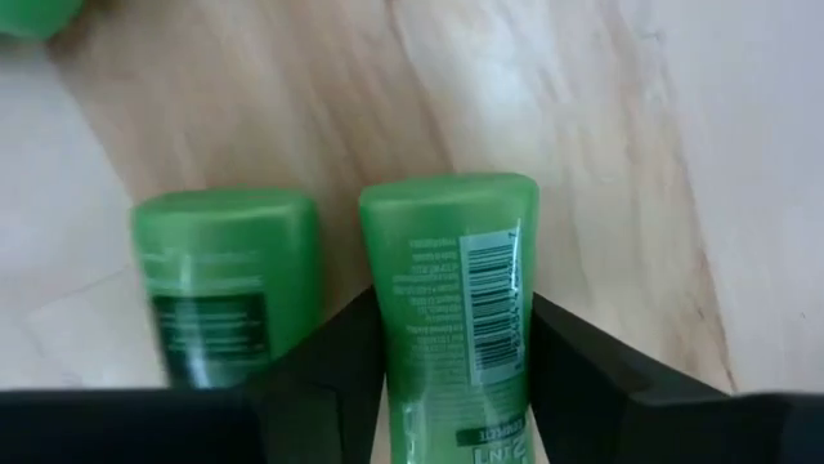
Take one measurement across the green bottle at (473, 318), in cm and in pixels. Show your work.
Real size ~ 3.0 cm
Endpoints: (383, 318), (529, 318)
Size in pixels = 529 - 383 = 146 px
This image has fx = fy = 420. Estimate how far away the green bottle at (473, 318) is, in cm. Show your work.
Distance = focal length * real size / size in pixels = 420 * 3.0 / 146 = 8.6 cm
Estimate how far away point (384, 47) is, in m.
0.095
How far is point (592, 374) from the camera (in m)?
0.067
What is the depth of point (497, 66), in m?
0.096
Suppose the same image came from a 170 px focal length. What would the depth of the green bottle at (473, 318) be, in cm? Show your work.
Distance = focal length * real size / size in pixels = 170 * 3.0 / 146 = 3.5 cm
